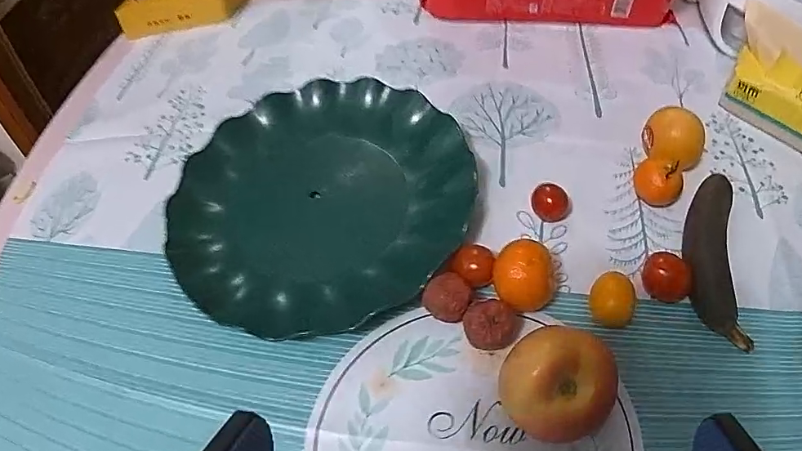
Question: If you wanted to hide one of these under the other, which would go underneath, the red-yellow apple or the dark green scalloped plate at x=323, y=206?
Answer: the red-yellow apple

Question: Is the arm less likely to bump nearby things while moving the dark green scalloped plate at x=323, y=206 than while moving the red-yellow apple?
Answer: no

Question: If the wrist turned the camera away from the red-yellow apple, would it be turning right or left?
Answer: left

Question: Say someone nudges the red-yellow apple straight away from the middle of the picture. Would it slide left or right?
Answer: right

